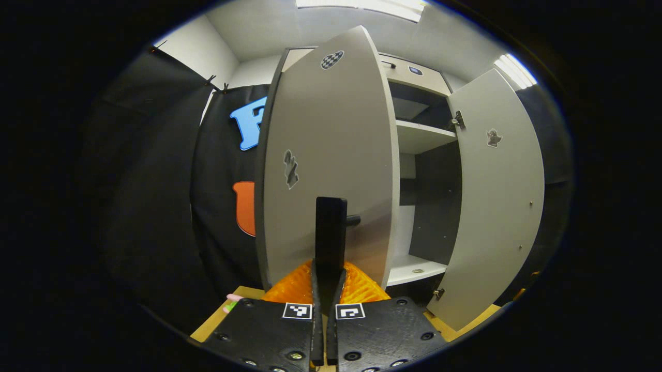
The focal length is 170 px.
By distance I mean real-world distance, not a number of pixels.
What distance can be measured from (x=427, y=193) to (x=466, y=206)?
20.0 cm

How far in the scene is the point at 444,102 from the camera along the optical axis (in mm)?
321

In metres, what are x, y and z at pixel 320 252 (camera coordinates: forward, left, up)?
(0.122, 0.007, -0.057)

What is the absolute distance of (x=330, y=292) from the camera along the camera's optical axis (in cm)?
8.8

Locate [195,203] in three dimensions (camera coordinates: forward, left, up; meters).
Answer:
(0.620, 0.668, -0.086)

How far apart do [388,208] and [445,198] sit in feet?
1.277

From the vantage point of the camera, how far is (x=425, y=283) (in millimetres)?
394

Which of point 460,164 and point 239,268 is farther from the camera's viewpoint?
point 239,268

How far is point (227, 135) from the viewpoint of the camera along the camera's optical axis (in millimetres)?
668

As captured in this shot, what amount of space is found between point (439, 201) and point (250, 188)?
0.724 m

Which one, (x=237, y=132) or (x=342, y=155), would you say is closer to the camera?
(x=342, y=155)

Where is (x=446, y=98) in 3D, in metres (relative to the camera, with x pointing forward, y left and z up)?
(0.309, -0.325, 0.284)

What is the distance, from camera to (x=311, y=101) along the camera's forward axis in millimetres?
198

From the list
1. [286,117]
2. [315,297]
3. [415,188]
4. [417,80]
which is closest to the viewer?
[315,297]

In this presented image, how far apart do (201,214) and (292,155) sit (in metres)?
0.733

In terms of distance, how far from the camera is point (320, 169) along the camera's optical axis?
0.178 meters

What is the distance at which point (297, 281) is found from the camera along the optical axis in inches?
3.94

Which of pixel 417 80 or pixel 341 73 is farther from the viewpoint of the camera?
pixel 417 80

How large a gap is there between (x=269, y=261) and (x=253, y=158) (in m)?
0.571

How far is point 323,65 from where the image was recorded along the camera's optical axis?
0.186m

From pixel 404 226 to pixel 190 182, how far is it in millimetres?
995

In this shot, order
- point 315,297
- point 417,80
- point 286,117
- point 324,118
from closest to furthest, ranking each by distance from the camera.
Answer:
point 315,297, point 324,118, point 286,117, point 417,80

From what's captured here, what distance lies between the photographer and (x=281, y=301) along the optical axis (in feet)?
0.243
